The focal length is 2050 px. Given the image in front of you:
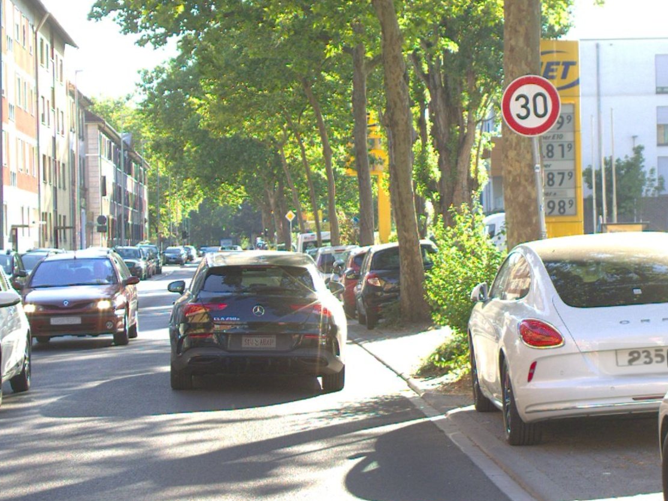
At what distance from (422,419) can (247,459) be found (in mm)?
3553

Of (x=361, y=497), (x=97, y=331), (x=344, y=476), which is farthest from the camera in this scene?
(x=97, y=331)

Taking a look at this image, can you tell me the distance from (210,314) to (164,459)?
4.98m

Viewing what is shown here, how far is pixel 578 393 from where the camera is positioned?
14332 millimetres

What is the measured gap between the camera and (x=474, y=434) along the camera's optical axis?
1709cm

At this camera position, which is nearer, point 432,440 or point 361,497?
point 361,497

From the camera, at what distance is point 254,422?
18026mm

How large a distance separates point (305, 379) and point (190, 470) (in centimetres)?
580

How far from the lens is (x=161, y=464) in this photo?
48.3 feet

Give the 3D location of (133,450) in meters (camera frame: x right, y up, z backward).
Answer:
(-1.53, -1.52, -15.65)

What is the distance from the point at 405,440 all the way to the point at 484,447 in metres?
0.71

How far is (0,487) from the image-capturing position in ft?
44.3

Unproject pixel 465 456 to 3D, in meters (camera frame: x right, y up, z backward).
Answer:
(0.99, -1.54, -15.44)

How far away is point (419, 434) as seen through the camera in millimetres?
17042

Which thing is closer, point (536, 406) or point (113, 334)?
point (536, 406)

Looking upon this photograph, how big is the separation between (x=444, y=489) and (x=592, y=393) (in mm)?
1611

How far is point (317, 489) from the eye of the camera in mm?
13255

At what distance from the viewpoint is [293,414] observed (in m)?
18.8

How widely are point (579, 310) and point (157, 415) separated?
529 cm

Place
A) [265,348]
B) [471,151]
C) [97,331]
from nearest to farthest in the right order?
[265,348]
[97,331]
[471,151]

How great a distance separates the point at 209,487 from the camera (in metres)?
13.4

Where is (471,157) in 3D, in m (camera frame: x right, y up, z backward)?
(4.32, 2.88, -64.61)

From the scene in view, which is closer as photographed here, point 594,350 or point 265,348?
point 594,350
